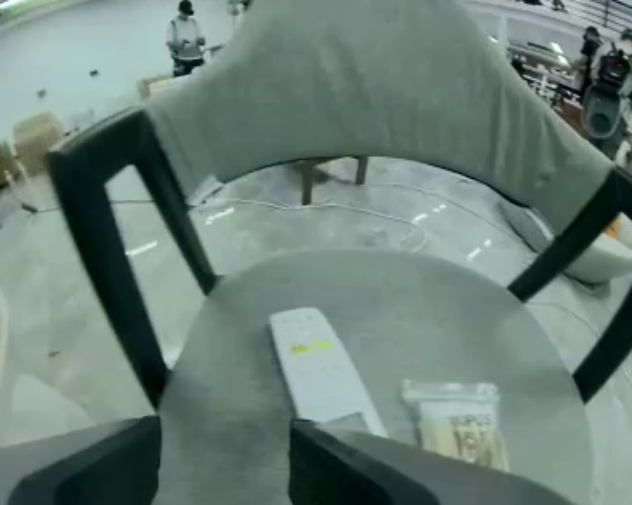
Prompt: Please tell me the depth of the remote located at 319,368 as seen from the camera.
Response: approx. 19.5cm

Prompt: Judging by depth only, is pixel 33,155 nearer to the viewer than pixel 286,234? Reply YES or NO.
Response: NO

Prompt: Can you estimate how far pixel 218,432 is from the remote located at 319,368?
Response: approx. 9.2cm

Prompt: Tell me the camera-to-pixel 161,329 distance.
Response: approx. 69.4cm

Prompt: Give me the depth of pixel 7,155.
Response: approx. 177.0cm

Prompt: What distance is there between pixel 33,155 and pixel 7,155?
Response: approx. 52.4cm

